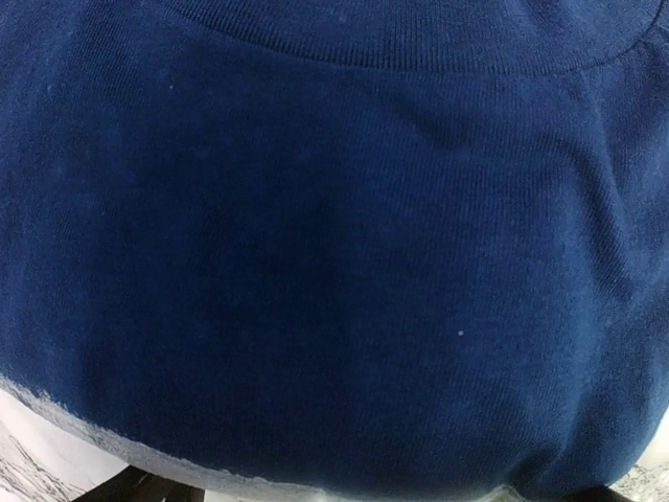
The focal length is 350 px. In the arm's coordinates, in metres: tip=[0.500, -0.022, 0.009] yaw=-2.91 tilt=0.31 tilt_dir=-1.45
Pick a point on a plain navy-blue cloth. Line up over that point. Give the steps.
Plain navy-blue cloth: pixel (340, 246)
Going straight down, the gripper lands at: (344, 441)
Offset right in the picture ≈ 0.000 m
Offset up in the picture ≈ 0.057 m
Picture right, in the arm's axes = (cos(yaw), sin(yaw)) = (cos(-2.91), sin(-2.91)) = (-0.973, -0.230)
Picture up, in the arm's axes = (-sin(yaw), cos(yaw)) = (0.230, -0.973)
Move = offset right * picture right + offset up * picture up = 0.000 * (-0.973, -0.230) + 0.057 * (0.230, -0.973) = (0.013, -0.055) m
Target = tip + move = (0.500, -0.022) + (0.013, -0.055) = (0.513, -0.077) m
Length of the move = sqrt(0.013^2 + (-0.055)^2) = 0.057 m
Lined up already (within 0.02 m)? 0.057 >= 0.02, so no
